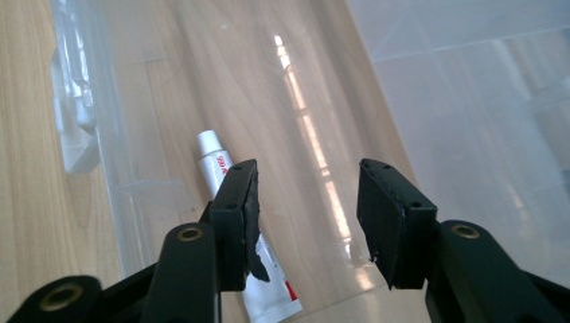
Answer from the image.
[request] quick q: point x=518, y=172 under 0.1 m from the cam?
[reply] no
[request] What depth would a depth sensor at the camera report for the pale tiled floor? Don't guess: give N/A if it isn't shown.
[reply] N/A
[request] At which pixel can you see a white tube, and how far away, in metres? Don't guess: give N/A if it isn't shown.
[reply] x=214, y=158, 0.194 m
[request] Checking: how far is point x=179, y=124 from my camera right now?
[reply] It's roughly 0.219 m from the lens.
